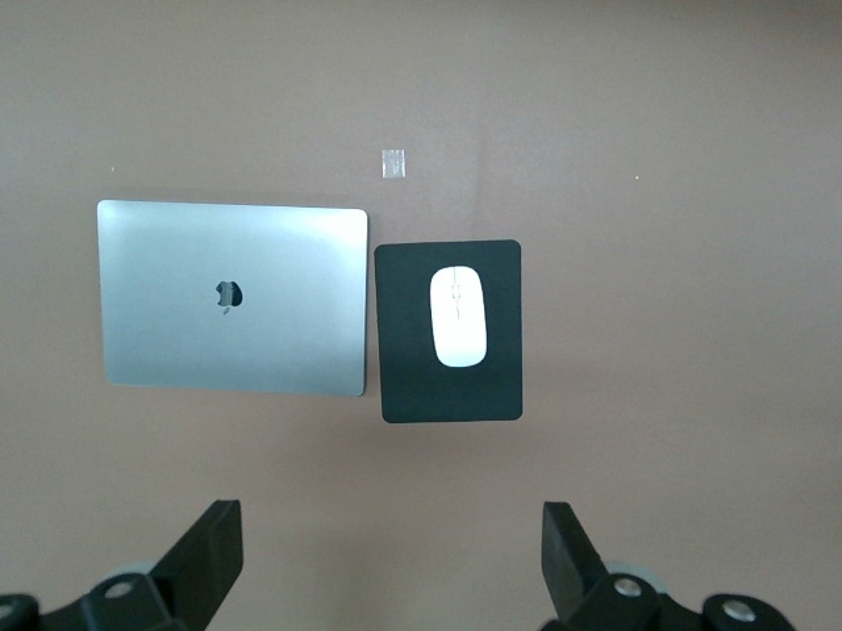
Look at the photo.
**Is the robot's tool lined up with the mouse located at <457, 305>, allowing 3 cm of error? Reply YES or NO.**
NO.

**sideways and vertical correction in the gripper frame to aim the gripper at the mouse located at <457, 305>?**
1.8 in to the right and 1.7 in up.

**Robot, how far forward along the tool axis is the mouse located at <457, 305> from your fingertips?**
16.3 in.

